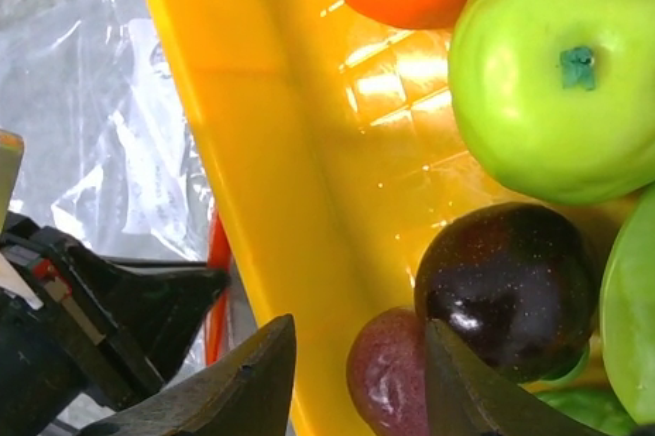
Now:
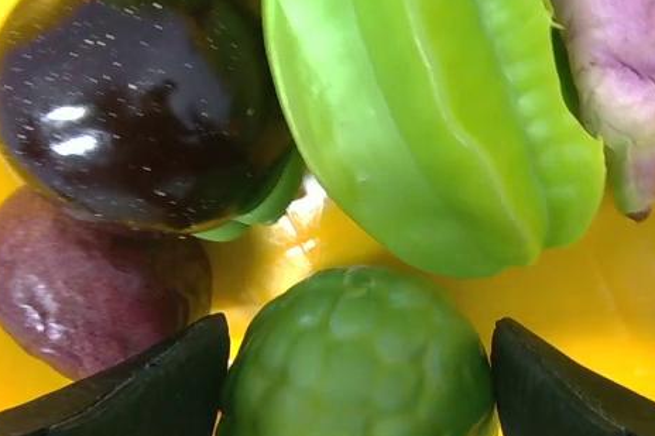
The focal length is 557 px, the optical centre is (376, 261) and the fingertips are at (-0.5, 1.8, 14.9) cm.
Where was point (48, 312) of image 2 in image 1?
[399, 404]
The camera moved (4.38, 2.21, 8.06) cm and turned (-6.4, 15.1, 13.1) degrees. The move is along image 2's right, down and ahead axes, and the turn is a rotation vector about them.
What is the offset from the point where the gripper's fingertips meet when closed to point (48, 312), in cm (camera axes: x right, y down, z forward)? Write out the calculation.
Same point in image 1: (399, 404)
Lens distortion: small
Without the rotation = (399, 404) rotated by (6.4, -15.1, -13.1) degrees = (277, 349)
Shift in x = 277 - 48 = 229 px
Pixels from centre = 277 - 376 = -99 px
Depth = (focal length * move right - pixels from centre * move ahead) / shift = (557 * 4.38 - (-99) * 8.06) / 229 = (2439.66 - (-797.94)) / 229 = 3237.6 / 229 = 14.1 cm
Right of the camera = (x - centre x) * depth / focal length = (48 - 376) * 14.1 / 557 = -8.3 cm
Down from the camera = (y - centre y) * depth / focal length = (312 - 261) * 14.1 / 557 = 1.3 cm
Offset = (right, down, depth) - fingertips = (-8.3, 1.3, 14.1) - (-0.5, 1.8, 14.9) = (-7.8, -0.5, -0.8) cm
Between the fingers? no
